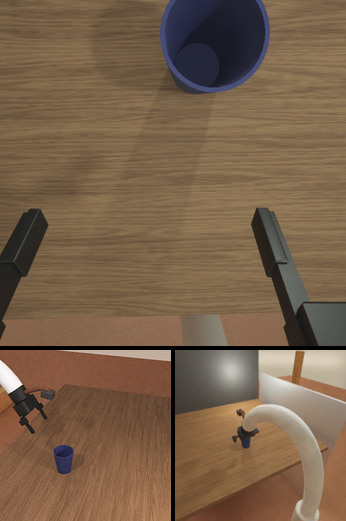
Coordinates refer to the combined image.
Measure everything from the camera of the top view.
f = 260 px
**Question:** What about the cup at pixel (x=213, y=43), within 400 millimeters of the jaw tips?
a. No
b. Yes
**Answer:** b

